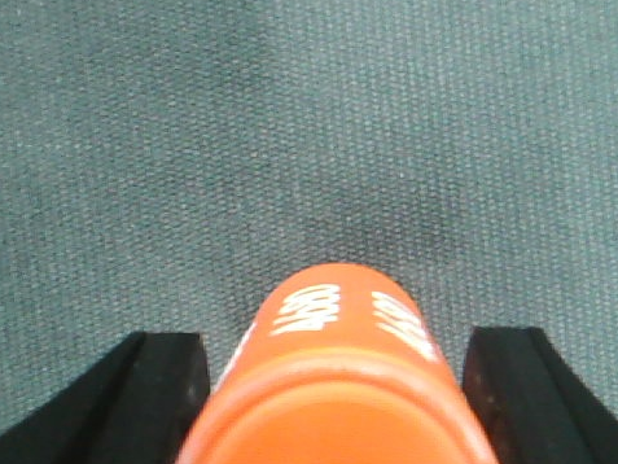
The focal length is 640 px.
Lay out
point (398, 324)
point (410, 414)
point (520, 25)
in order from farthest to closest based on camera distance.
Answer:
point (520, 25), point (398, 324), point (410, 414)

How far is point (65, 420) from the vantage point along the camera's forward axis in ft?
0.268

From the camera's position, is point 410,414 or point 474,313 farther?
point 474,313

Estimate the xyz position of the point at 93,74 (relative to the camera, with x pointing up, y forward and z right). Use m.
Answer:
(0.041, 0.168, -0.056)

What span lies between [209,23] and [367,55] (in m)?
0.042

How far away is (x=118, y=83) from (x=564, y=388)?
13.0cm

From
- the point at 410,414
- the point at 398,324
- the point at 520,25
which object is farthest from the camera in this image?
the point at 520,25

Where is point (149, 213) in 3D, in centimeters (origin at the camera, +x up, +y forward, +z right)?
(0.5, 17.0, -4.2)

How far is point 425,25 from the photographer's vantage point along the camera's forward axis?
0.525 feet

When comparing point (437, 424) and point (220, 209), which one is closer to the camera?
point (437, 424)

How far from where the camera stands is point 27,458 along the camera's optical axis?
7.4cm

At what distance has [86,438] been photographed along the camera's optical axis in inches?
3.17

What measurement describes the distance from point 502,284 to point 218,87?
90 millimetres

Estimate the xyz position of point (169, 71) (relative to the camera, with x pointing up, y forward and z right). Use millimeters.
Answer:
(42, 166, -36)

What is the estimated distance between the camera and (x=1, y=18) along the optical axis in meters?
0.168

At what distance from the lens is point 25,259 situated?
0.175m

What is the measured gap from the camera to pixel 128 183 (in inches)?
6.68

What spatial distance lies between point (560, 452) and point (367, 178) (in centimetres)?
9.8

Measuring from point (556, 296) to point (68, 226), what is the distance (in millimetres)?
129

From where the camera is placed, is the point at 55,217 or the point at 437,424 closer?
the point at 437,424

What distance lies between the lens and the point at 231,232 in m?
0.169

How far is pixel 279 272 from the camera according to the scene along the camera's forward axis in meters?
0.168

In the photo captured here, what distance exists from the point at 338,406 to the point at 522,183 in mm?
105
